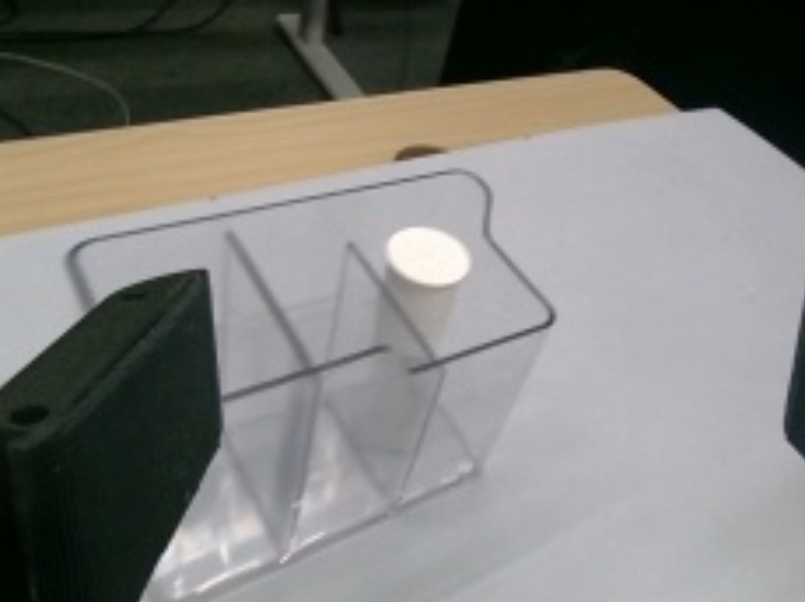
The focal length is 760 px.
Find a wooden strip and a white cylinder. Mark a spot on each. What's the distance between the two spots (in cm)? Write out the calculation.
Wooden strip: pixel (68, 176), depth ~ 38.8 cm
White cylinder: pixel (414, 309), depth ~ 23.6 cm
Gap across the image ~ 19.8 cm
Depth gap = 38.8 - 23.6 = 15.2 cm
Distance = sqrt(gap across the image**2 + depth gap**2) = sqrt(19.8**2 + 15.2**2) = 25.0 cm
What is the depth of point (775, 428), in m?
0.349
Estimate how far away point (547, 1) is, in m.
1.225
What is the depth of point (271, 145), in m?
0.446
